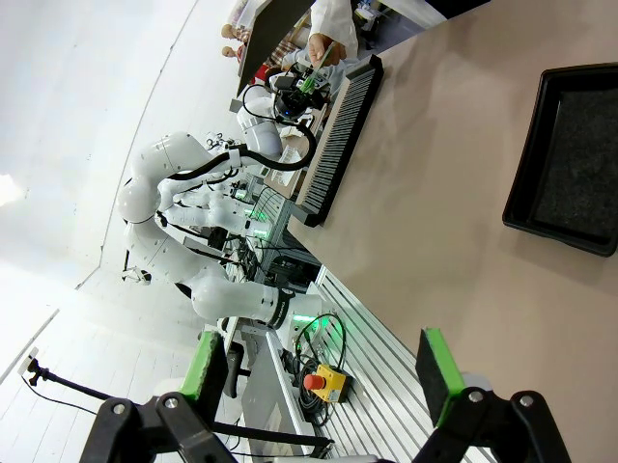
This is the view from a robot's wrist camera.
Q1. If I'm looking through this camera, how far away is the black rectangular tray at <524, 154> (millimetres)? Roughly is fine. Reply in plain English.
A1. It's about 312 mm away.

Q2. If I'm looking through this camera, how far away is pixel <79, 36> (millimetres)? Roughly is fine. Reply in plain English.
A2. It's about 3722 mm away.

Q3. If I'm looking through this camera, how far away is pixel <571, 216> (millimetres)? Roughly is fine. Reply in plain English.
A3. It's about 262 mm away.

